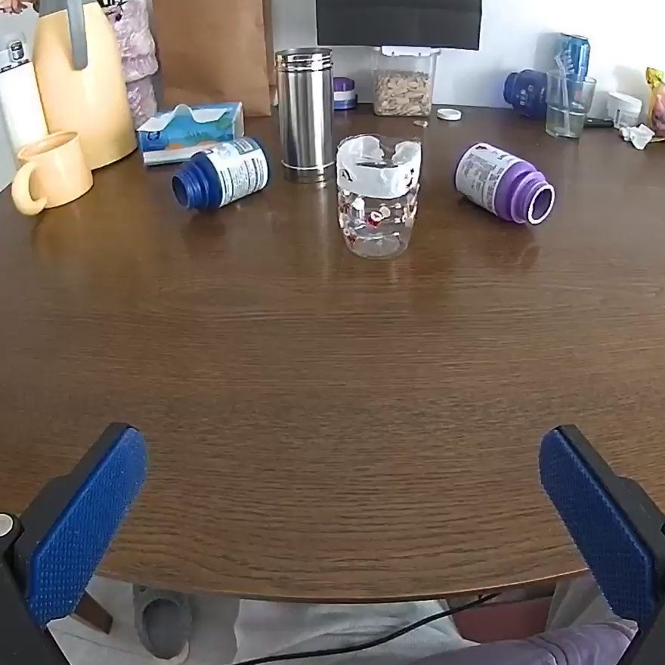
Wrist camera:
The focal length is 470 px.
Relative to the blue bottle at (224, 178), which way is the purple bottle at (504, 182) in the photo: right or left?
right

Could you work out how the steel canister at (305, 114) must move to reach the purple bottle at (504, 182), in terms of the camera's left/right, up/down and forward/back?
18.7 centimeters right, 8.8 centimeters down, 6.9 centimeters back

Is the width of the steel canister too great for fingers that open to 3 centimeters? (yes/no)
yes

